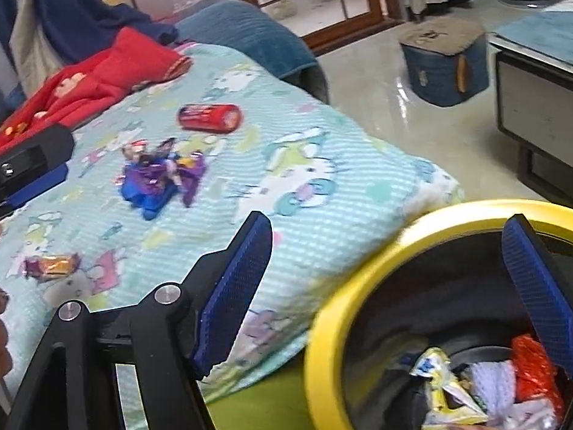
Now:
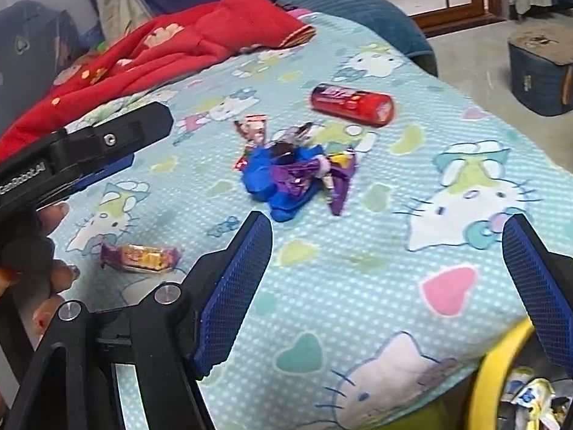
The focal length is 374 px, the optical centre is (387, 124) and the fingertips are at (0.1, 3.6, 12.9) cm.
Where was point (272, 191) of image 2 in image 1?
[142, 196]
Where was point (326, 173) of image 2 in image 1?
[174, 173]
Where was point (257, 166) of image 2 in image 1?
[129, 178]
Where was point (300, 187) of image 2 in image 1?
[157, 188]
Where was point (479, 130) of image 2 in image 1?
[307, 120]
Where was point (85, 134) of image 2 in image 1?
out of view
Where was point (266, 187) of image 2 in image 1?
[136, 194]
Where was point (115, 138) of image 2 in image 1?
[13, 168]
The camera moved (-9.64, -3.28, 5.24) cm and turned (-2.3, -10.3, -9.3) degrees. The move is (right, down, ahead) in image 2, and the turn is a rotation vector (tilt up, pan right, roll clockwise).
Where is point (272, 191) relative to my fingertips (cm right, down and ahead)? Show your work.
In image 1: (142, 196)
Lens distortion: too large to triangulate
Depth: about 29.7 cm
Right of the camera: about -9.5 cm
Down from the camera: about 5.6 cm
Offset = (right, down, depth) - fingertips = (-9.5, 5.6, 29.7) - (0.1, 3.6, 12.9) = (-9.6, 2.0, 16.8) cm
Between the fingers? no
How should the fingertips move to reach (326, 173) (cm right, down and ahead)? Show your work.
In image 1: (174, 173)
Lens distortion: too large to triangulate
Depth: about 28.1 cm
Right of the camera = (x - centre x) * depth / focal length = (326 - 387) * 28.1 / 374 = -4.6 cm
Down from the camera = (y - centre y) * depth / focal length = (173 - 124) * 28.1 / 374 = 3.7 cm
Offset = (right, down, depth) - fingertips = (-4.6, 3.7, 28.1) - (0.1, 3.6, 12.9) = (-4.7, 0.1, 15.2) cm
Between the fingers? no
